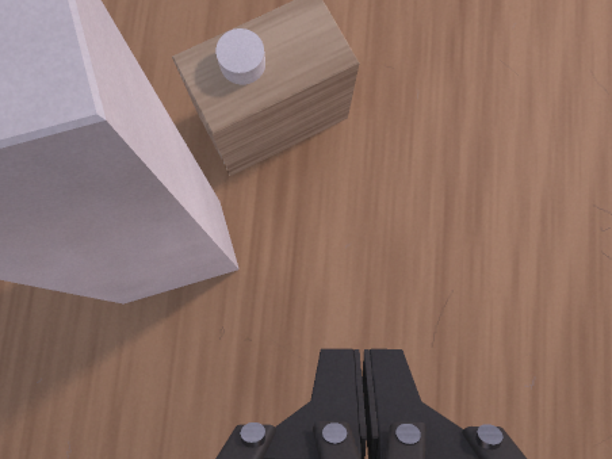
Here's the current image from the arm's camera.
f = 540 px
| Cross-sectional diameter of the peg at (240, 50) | 0.7in |
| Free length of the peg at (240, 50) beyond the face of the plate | 0.4in |
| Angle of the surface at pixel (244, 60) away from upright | 90° |
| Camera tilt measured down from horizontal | 79° |
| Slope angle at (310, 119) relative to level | 90° |
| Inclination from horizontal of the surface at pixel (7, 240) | 90° |
